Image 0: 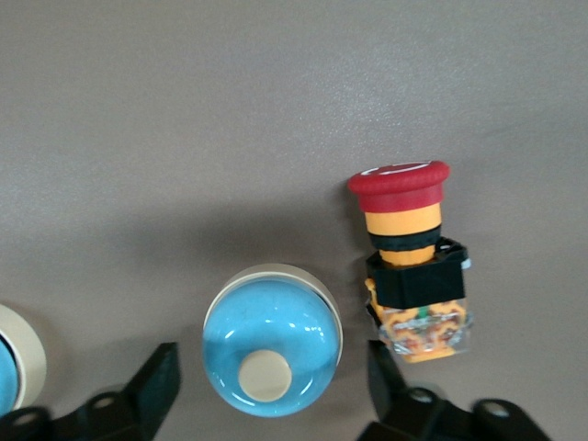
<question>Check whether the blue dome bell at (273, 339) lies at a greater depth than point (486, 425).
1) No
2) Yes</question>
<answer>2</answer>
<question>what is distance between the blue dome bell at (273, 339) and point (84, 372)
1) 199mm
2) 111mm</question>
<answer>2</answer>
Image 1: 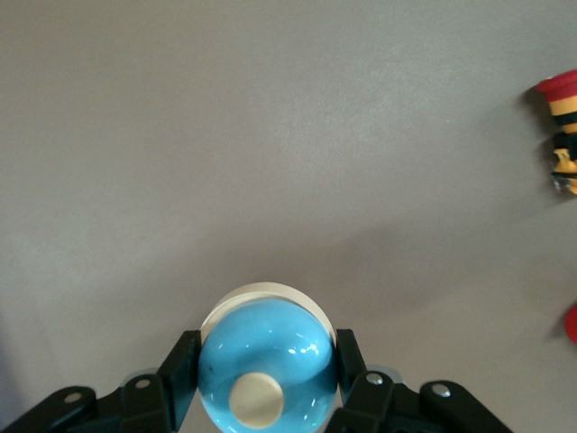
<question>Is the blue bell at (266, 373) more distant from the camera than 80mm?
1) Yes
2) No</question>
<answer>1</answer>
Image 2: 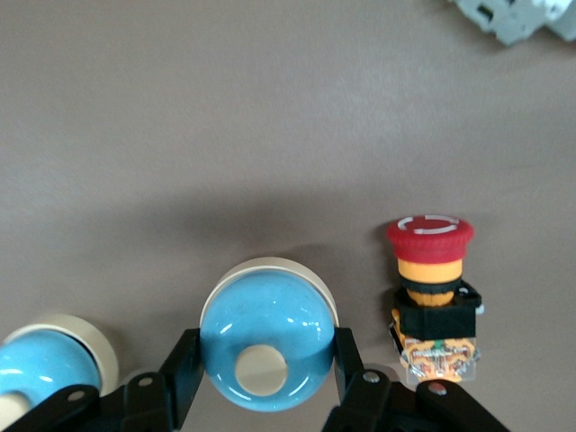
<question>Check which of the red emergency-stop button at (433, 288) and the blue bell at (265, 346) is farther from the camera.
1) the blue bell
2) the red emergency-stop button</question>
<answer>2</answer>
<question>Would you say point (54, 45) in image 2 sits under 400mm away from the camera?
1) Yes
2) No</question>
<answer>1</answer>
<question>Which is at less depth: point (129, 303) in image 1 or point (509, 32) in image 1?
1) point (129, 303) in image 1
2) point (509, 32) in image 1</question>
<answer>2</answer>
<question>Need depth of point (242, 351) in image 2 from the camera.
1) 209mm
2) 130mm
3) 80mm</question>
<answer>2</answer>
